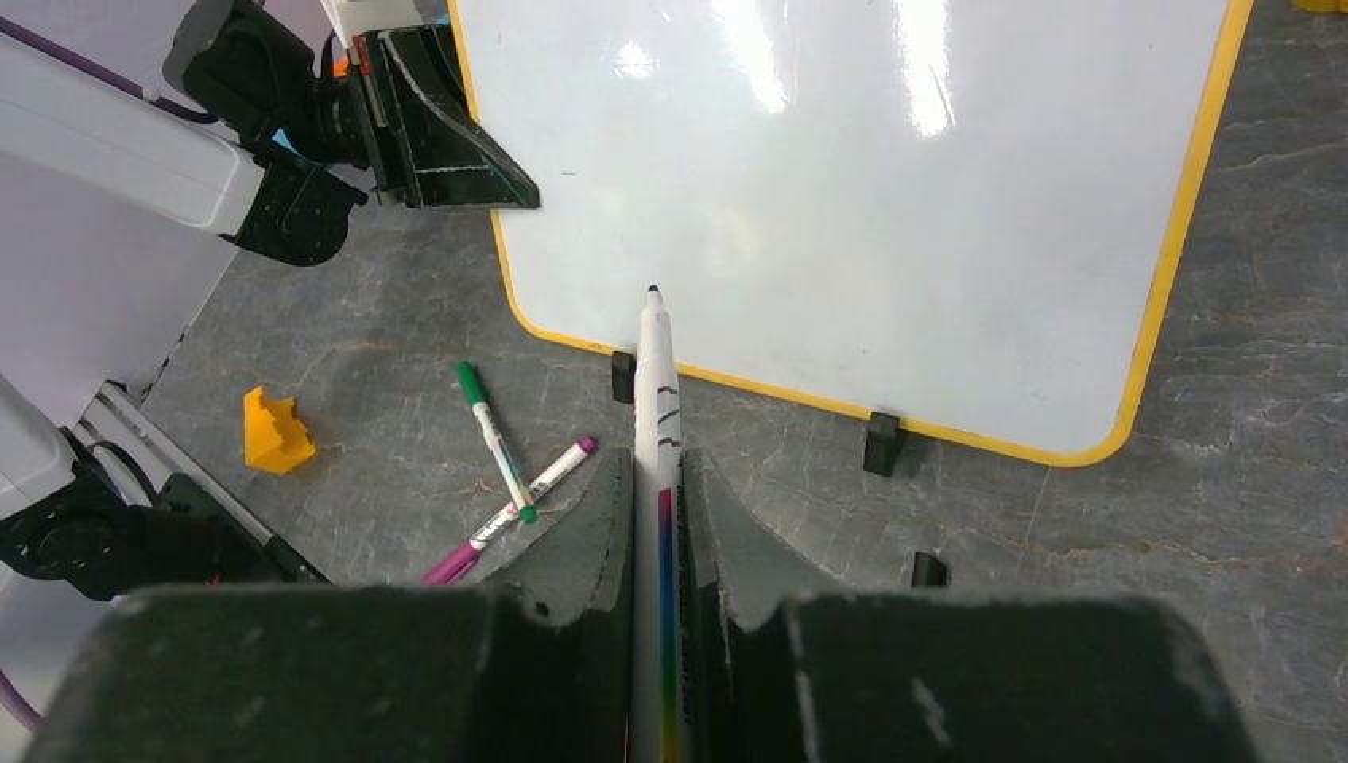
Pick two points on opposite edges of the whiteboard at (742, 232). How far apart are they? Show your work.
Actual span ≈ 34.2 cm
Opposite edges: (496, 232), (1183, 232)
Apparent span = 1183 − 496 = 687 px
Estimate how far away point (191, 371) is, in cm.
64.6
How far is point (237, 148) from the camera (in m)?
0.41
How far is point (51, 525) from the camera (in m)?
0.42
